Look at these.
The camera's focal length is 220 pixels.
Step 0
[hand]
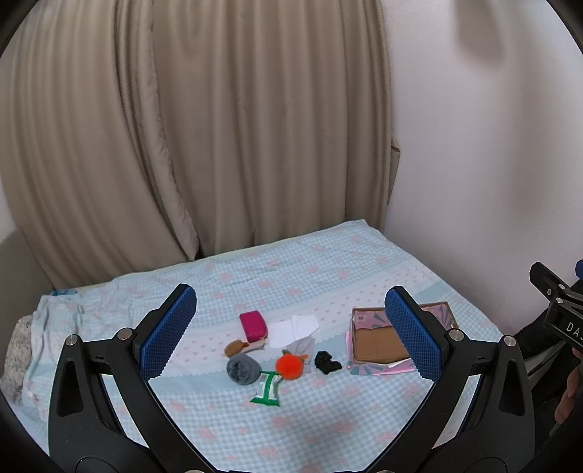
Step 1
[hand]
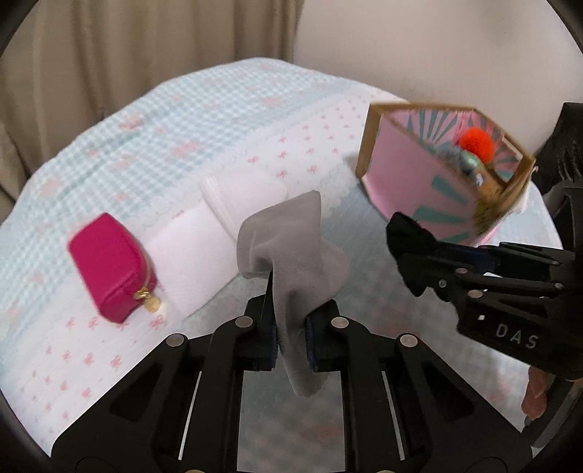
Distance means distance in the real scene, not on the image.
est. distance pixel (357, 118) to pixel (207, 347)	480 mm
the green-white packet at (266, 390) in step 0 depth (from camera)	486 mm
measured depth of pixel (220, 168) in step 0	883 mm
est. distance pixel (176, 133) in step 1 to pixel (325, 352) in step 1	424 mm
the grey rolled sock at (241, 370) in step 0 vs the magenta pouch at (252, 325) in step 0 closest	the grey rolled sock
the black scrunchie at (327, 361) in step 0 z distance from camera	555 mm
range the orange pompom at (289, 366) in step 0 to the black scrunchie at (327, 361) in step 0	114 mm
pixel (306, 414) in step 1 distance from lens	122 mm
